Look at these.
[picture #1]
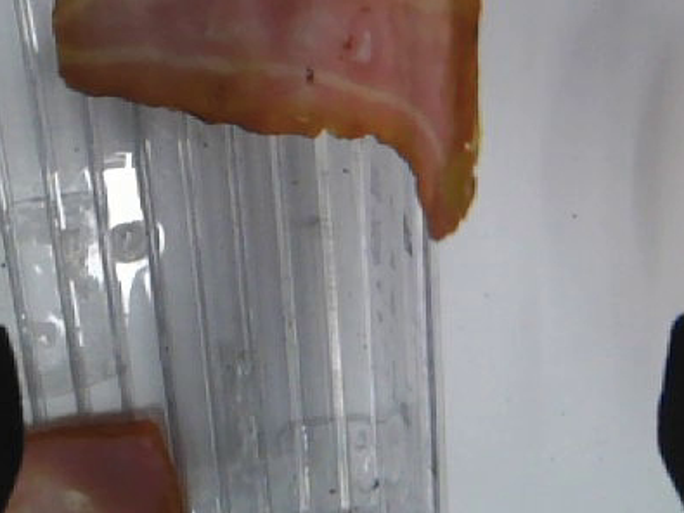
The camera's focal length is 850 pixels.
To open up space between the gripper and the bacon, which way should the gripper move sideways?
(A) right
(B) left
A

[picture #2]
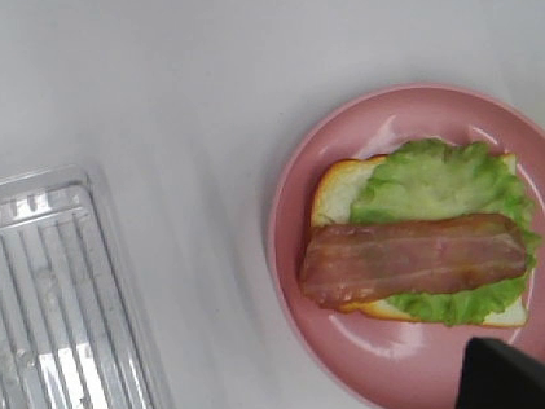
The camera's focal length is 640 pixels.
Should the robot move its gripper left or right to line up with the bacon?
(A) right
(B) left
A

